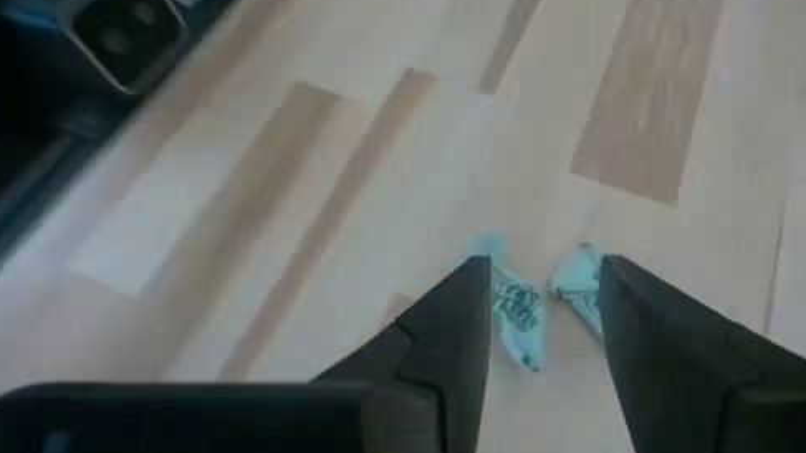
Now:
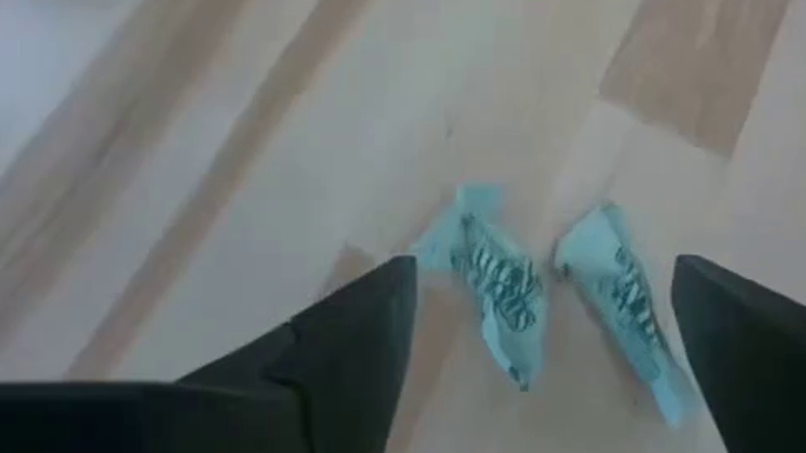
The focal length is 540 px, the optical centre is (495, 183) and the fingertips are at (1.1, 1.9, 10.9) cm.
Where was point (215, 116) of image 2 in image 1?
[302, 214]
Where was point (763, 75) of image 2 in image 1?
[690, 144]
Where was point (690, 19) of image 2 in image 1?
[630, 114]
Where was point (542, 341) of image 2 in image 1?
[544, 337]
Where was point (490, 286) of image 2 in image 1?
[503, 303]
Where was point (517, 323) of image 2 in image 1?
[524, 325]
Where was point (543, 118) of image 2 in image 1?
[531, 189]
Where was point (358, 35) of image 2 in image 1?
[395, 151]
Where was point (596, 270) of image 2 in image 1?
[580, 288]
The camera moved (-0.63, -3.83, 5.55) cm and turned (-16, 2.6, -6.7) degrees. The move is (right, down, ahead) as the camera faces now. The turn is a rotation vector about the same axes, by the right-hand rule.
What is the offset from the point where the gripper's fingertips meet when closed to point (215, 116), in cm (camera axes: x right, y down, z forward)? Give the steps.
Match in image 1: (302, 214)
Lens distortion: small
Without the rotation = (302, 214) rotated by (16, -2.6, 6.7) degrees = (274, 35)
Disparity in y = 35 - 116 = -81 px
Pixels from centre = 35 - 183 = -148 px
Depth = (focal length · move down - pixels from centre · move ahead) / disparity = (540 · (-3.83) - (-148) · 5.55) / (-81) = (-2068.2 - (-821.4)) / (-81) = -1246.8 / (-81) = 15.4 cm
Right of the camera = (x - centre x) · depth / focal length = (215 - 495) · 15.4 / 540 = -8.0 cm
Down from the camera = (y - centre y) · depth / focal length = (116 - 183) · 15.4 / 540 = -1.9 cm
Offset = (right, down, depth) - fingertips = (-8.0, -1.9, 15.4) - (1.1, 1.9, 10.9) = (-9.1, -3.8, 4.5) cm
Between the fingers? no
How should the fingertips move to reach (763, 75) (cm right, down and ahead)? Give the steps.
Match in image 1: (690, 144)
Lens distortion: small
Without the rotation = (690, 144) rotated by (16, -2.6, 6.7) degrees = (685, 11)
Disparity in x = 685 - 763 = -78 px
Pixels from centre = 685 - 495 = 190 px
Depth = (focal length · move right - pixels from centre · move ahead) / disparity = (540 · (-0.63) - 190 · 5.55) / (-78) = (-340.2 - 1054.5) / (-78) = -1394.7 / (-78) = 17.9 cm
Right of the camera = (x - centre x) · depth / focal length = (763 - 495) · 17.9 / 540 = 8.9 cm
Down from the camera = (y - centre y) · depth / focal length = (75 - 183) · 17.9 / 540 = -3.6 cm
Offset = (right, down, depth) - fingertips = (8.9, -3.6, 17.9) - (1.1, 1.9, 10.9) = (7.8, -5.5, 7.0) cm
Between the fingers? no
